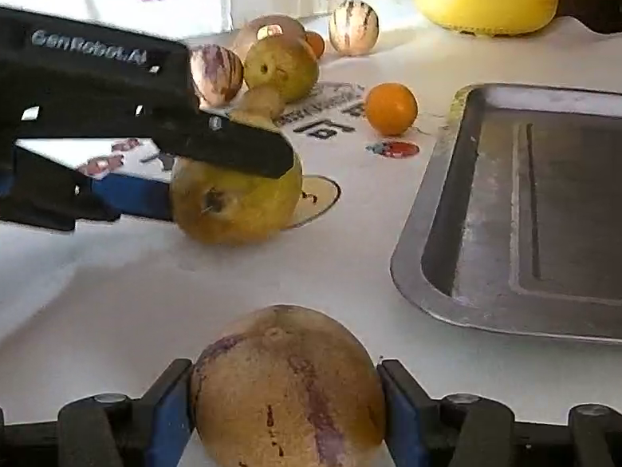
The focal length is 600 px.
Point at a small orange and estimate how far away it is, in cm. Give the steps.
Pixel: (388, 106)
Opposite edges: (372, 89), (409, 126)
Apparent size = sqrt((409 - 372)^2 + (126 - 89)^2) = 52 px
Real size ≈ 3.3 cm
Depth = focal length * real size / apparent size = 600 * 3.3 / 52 = 38.1 cm
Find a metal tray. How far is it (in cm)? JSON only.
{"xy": [565, 215], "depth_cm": 26.1}
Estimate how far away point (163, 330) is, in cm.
21.0
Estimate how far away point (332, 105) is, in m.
0.43
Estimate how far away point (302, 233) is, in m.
0.27
